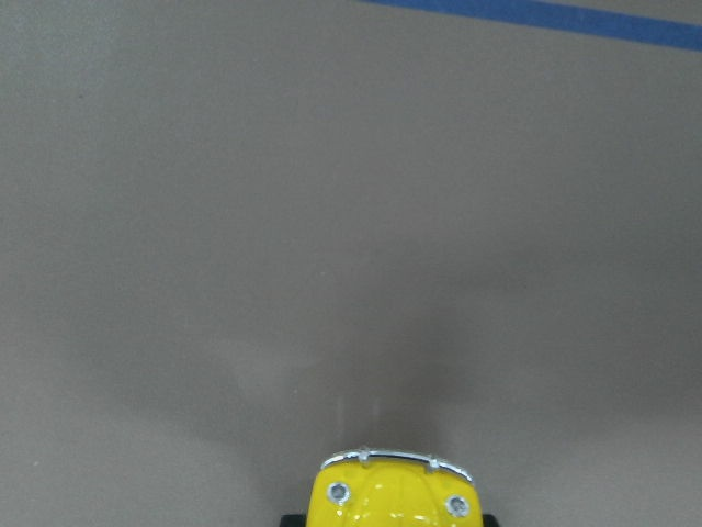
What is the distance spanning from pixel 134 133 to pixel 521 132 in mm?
136

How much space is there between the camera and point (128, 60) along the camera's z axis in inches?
6.99

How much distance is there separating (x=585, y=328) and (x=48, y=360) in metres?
0.182

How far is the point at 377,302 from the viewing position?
175mm

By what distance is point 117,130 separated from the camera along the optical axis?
17.5 cm

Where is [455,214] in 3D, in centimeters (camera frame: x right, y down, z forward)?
(3.7, -1.8, 17.9)

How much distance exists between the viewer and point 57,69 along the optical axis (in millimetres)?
176

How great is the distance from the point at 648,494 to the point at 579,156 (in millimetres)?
120

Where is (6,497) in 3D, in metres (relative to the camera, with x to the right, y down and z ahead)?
(-0.111, 0.075, 0.163)

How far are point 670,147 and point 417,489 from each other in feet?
0.496

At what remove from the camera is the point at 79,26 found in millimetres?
178

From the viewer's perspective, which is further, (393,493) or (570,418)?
(570,418)

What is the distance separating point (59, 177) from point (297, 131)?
0.082 m

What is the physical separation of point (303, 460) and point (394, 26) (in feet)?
0.507

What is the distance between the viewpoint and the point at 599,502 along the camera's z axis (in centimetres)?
17.3

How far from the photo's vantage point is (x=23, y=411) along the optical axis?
166mm

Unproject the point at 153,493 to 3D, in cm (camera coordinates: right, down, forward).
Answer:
(-6.4, 7.4, 16.5)

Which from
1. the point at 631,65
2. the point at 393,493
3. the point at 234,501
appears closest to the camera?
the point at 393,493

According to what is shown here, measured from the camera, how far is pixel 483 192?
0.180 meters

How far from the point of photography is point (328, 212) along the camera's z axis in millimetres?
177

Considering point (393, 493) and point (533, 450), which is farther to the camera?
point (533, 450)

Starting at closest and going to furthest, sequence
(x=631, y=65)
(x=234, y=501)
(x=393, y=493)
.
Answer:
(x=393, y=493) → (x=234, y=501) → (x=631, y=65)
